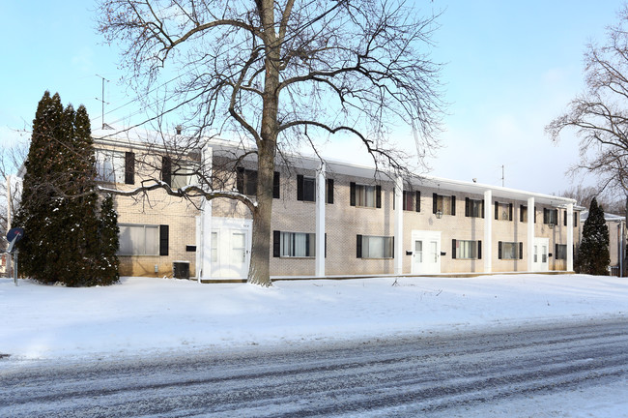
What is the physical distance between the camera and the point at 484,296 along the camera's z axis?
58.8 feet

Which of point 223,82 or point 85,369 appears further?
point 223,82

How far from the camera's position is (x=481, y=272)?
33562 millimetres

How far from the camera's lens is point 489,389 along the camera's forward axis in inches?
232

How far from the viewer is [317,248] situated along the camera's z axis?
2481 cm

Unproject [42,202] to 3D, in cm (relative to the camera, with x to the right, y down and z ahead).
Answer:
(-914, -21, 1664)

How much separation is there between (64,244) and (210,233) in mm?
5845

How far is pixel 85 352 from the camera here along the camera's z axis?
7945mm

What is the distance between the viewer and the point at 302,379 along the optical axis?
6293 mm

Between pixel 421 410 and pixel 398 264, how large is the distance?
76.7 feet

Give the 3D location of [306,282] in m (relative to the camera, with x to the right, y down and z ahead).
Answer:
(-0.32, 3.25, 22.05)

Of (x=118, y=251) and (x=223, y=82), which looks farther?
(x=118, y=251)

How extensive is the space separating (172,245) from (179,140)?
657 cm

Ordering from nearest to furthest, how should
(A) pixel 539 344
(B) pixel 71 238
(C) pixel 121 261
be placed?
1. (A) pixel 539 344
2. (B) pixel 71 238
3. (C) pixel 121 261

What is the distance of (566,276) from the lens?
33094 mm

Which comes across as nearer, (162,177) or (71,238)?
(71,238)

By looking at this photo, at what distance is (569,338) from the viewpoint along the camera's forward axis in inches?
408

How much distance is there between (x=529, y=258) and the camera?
1426 inches

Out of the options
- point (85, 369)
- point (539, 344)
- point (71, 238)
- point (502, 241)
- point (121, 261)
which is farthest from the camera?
point (502, 241)

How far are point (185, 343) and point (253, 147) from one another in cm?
1458

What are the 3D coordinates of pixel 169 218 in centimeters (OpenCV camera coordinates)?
(-628, 40, 2152)

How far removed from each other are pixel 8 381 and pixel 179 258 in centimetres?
1571

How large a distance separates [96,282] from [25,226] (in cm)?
319
